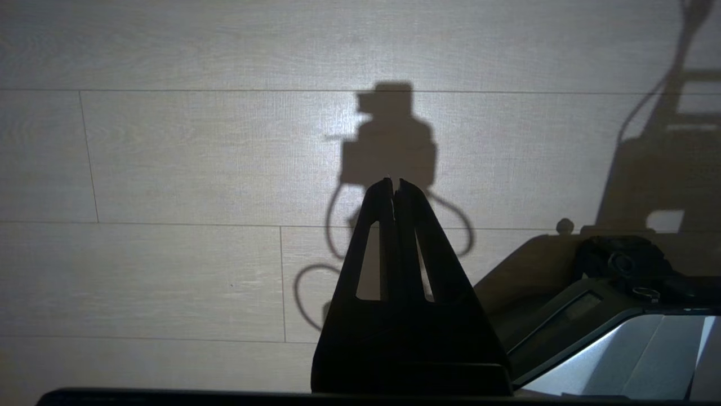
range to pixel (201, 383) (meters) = 0.61
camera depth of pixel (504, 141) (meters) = 0.51
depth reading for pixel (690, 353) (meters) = 0.31
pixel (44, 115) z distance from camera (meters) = 0.53
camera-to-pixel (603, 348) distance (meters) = 0.31
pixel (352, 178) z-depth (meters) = 0.53
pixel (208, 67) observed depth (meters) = 0.51
